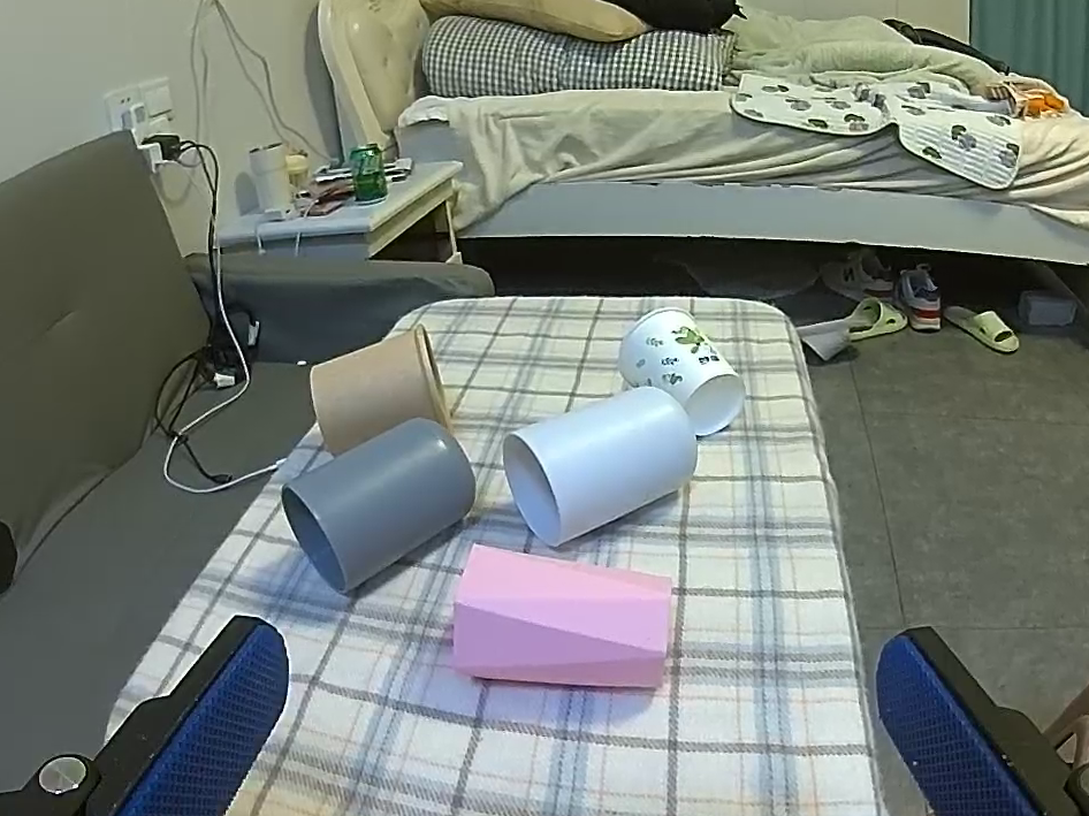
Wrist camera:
Q: In the real world, how wide is the grey cup at pixel 358,512? Answer in a sentence.
A: Edge to edge, the grey cup at pixel 358,512 spans 6.6 centimeters.
Q: How far does the grey cup at pixel 358,512 lie from the point of view of this shot? Answer in a sentence.
A: The z-distance from the camera to the grey cup at pixel 358,512 is 37.0 centimeters.
Q: From where this photo was taken, how far away is the white paper cup at pixel 665,351? Answer in a sentence.
A: The depth of the white paper cup at pixel 665,351 is 50.0 centimeters.
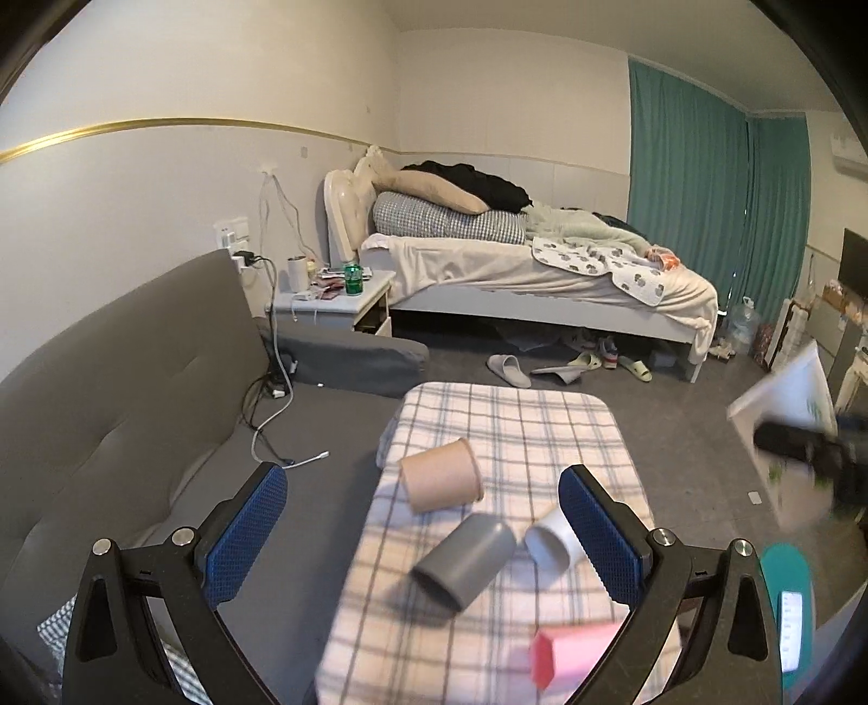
Q: In the real world, how wide is the tan cup at pixel 444,475? Answer in a sentence.
A: Edge to edge, the tan cup at pixel 444,475 spans 8.8 centimeters.
Q: How far does the white cup at pixel 553,544 lie from the point of view of this shot? Answer in a sentence.
A: The z-distance from the camera to the white cup at pixel 553,544 is 32.0 centimeters.
Q: From where this photo was taken, how far away is the nightstand at pixel 351,309? Answer in a sentence.
A: The depth of the nightstand at pixel 351,309 is 111.9 centimeters.
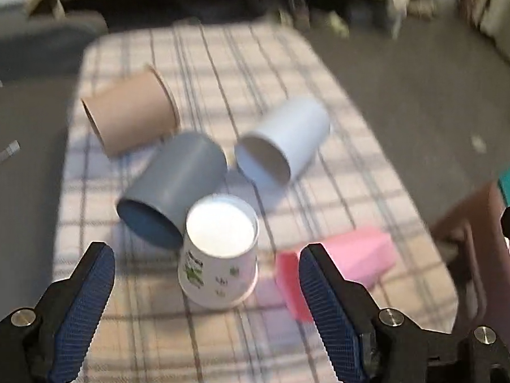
Q: How far does the tan cup at pixel 135,113 lie from the point of view of this shot? Answer in a sentence.
A: The z-distance from the camera to the tan cup at pixel 135,113 is 35.9 centimeters.
Q: From where this photo was taken, how far away is the grey cup at pixel 188,169? Answer in a sentence.
A: The depth of the grey cup at pixel 188,169 is 30.9 centimeters.
